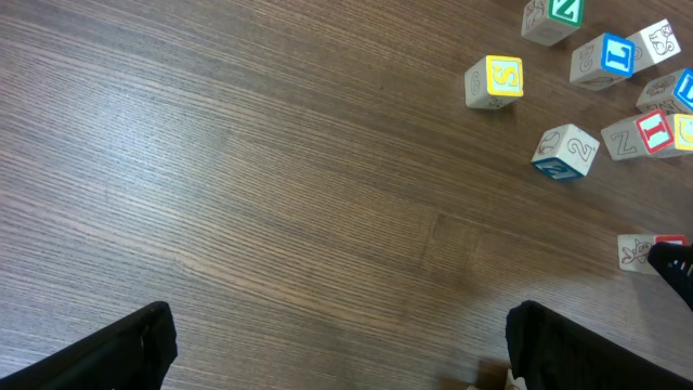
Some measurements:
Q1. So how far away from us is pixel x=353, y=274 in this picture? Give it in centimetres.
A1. approx. 25.2 cm

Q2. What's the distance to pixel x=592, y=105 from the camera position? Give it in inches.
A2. approx. 12.0 in

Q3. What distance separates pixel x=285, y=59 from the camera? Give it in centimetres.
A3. approx. 25.6 cm

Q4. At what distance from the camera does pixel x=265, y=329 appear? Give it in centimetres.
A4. approx. 23.8 cm

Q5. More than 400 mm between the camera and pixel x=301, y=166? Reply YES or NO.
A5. NO

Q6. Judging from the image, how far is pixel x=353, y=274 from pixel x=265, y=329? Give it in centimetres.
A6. approx. 7.0 cm

